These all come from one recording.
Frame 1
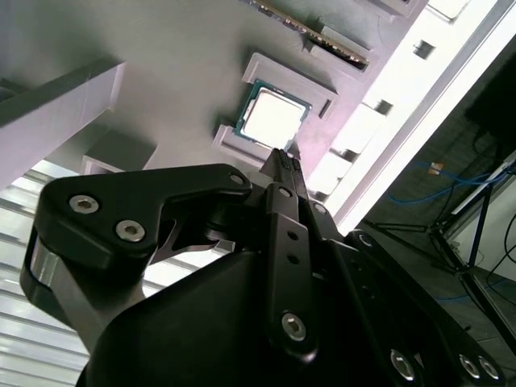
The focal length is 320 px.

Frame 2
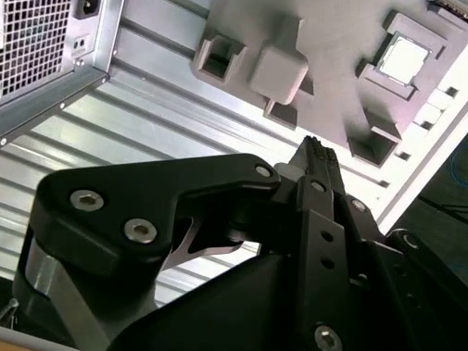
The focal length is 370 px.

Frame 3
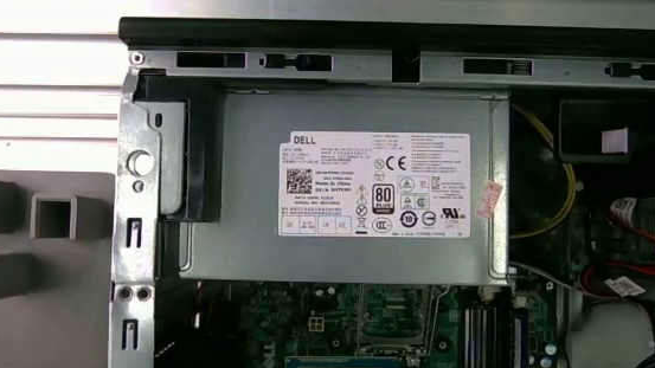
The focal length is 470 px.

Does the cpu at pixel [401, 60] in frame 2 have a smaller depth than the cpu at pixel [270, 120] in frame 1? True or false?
False.
